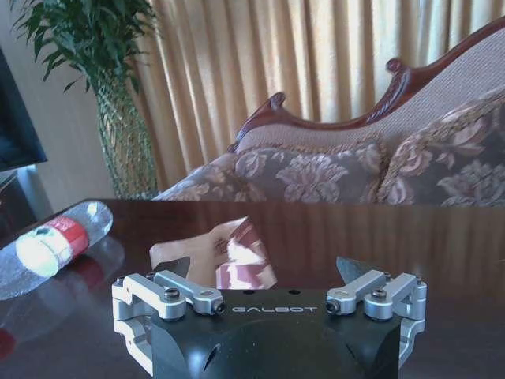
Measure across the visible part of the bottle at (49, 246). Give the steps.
Actual size: about 6.0 cm
Endpoints: (37, 227), (63, 267)
Apparent size = sqrt((63 - 37)^2 + (267 - 227)^2) = 48 px
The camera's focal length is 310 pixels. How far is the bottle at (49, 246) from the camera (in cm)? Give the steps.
Depth = focal length * actual size / apparent size = 310 * 6.0 / 48 = 38.8 cm
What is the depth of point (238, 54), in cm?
216.2
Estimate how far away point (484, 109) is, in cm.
109.7
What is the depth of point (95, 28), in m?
1.648
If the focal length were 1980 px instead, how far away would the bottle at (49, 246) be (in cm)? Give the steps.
Depth = focal length * actual size / apparent size = 1980 * 6.0 / 48 = 247.5 cm
